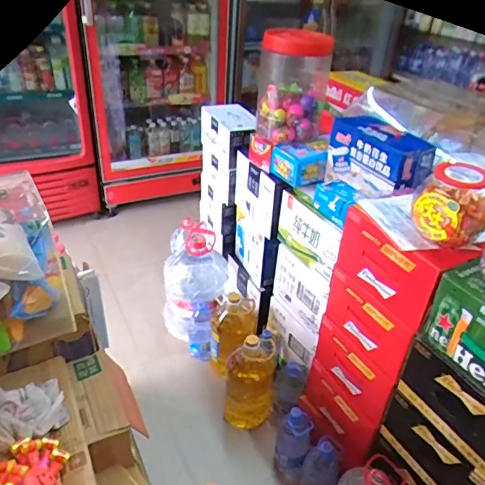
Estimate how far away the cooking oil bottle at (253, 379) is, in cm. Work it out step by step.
Endpoints: (253, 334), (247, 430)
Physical size ≈ 31.5 cm
Apparent size = sqrt((253 - 247)^2 + (430 - 334)^2) = 96 px
Focal length ≈ 450 px
Distance from the camera = focal length * physical size / apparent size = 450 * 31.5 / 96 = 147.7 cm
